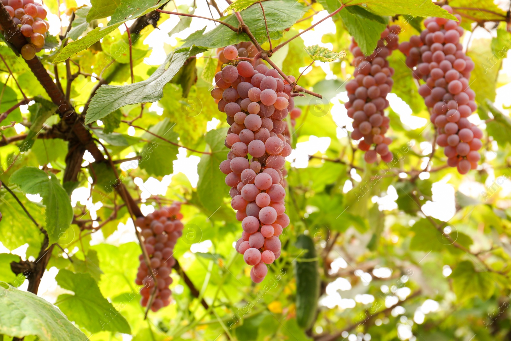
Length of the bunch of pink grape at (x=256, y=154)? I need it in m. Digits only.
0.215

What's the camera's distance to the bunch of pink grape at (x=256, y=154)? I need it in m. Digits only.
0.471

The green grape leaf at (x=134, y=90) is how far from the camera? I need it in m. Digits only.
0.499

